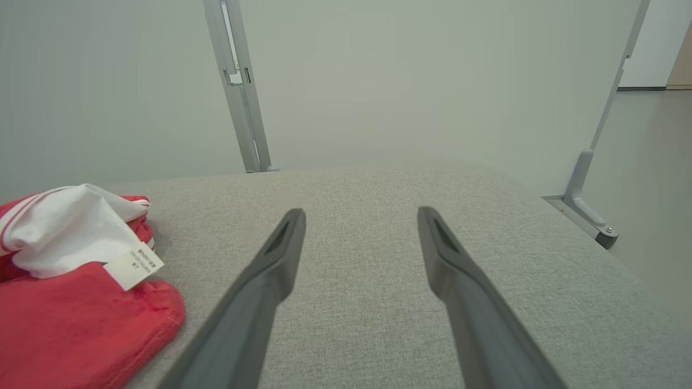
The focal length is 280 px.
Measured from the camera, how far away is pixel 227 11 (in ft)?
2.04

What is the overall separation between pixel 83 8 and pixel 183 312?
76.8 cm

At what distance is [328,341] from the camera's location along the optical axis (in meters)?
0.21

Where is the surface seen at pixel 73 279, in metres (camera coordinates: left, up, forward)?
(0.197, -0.062, 0.198)

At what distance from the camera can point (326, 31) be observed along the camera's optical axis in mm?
653

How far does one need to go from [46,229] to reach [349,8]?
66.3cm

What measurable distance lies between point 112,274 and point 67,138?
2.631ft

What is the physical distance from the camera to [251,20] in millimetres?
635

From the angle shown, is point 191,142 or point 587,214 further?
point 587,214

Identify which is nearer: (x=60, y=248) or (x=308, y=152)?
(x=60, y=248)

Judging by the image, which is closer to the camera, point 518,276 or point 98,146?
point 518,276

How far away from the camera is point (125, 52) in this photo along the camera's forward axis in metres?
0.64

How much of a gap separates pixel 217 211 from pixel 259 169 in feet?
1.58

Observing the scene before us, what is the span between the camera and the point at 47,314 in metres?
0.18

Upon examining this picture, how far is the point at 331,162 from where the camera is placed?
82.6 cm

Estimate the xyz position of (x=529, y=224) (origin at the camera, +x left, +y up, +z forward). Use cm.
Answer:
(-22.3, -3.6, 33.4)

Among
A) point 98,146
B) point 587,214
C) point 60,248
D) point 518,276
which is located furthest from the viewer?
point 587,214

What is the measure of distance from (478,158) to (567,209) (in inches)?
16.20

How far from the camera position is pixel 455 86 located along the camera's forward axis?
2.397ft

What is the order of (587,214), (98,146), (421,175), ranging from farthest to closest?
(587,214), (98,146), (421,175)

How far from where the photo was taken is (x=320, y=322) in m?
0.23

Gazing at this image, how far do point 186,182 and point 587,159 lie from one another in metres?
1.09

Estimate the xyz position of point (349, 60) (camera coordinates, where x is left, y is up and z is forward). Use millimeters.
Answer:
(-9, 330, 687)
